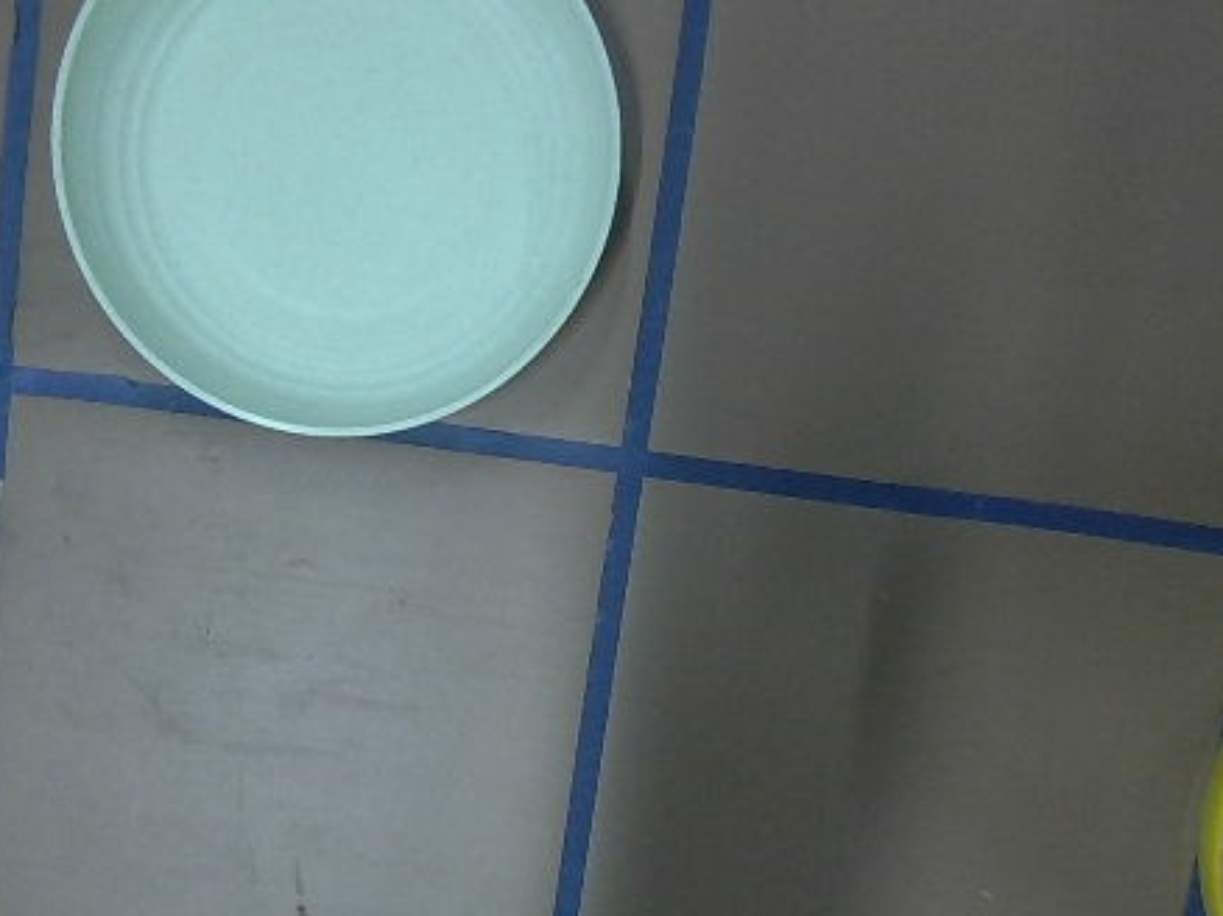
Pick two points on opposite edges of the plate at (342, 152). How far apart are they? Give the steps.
Real size ≈ 20.2 cm
Opposite edges: (54, 163), (621, 163)
Size in the image = 621 − 54 = 567 px
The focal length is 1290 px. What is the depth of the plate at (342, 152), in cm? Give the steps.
Depth = focal length × real size ÷ size in the image = 1290 × 20.2 ÷ 567 = 46.0 cm
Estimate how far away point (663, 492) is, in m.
0.489
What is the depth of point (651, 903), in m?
0.507
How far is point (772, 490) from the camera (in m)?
0.488
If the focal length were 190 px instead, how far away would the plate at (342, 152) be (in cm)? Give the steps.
Depth = focal length × real size ÷ size in the image = 190 × 20.2 ÷ 567 = 6.8 cm
